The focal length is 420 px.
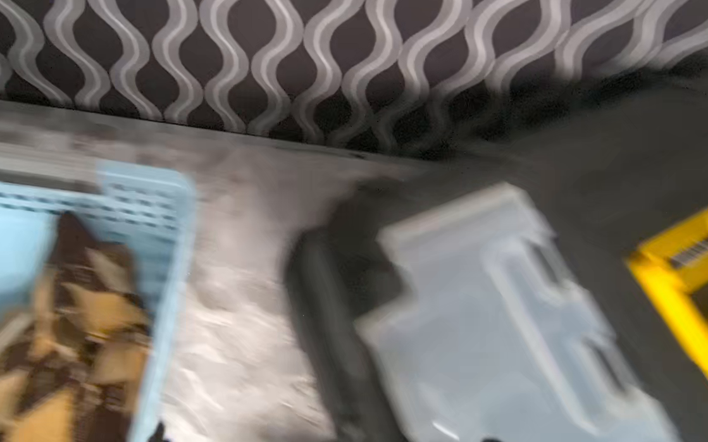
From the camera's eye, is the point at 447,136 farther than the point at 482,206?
Yes

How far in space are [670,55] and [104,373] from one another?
47.9cm

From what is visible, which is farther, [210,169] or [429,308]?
[210,169]

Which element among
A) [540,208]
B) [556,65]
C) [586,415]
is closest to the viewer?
[586,415]

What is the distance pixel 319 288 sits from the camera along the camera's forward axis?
21.8cm

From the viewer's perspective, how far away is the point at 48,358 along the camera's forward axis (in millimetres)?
246

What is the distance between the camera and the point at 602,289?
0.208 metres

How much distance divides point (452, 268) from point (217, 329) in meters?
0.212

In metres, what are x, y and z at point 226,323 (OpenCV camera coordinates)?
(-0.102, 0.076, 0.331)

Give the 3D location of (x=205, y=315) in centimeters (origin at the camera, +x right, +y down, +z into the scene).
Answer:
(-11.8, 7.0, 33.0)

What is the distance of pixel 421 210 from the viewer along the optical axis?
20.3 cm

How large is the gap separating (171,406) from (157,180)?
15.2 centimetres

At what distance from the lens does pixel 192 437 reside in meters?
0.292

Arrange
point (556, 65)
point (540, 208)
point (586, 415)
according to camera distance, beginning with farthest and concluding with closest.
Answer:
point (556, 65) → point (540, 208) → point (586, 415)

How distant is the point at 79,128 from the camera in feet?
1.225

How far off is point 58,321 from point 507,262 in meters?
0.242

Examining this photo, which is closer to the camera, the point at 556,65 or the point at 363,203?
the point at 363,203

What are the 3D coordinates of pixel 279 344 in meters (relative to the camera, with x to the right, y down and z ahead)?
(-0.060, 0.093, 0.334)

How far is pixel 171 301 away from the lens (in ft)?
0.816

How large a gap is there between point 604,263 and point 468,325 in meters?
0.084

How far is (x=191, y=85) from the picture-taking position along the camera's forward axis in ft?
1.252

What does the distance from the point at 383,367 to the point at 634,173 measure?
7.05 inches

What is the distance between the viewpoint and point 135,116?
16.17 inches
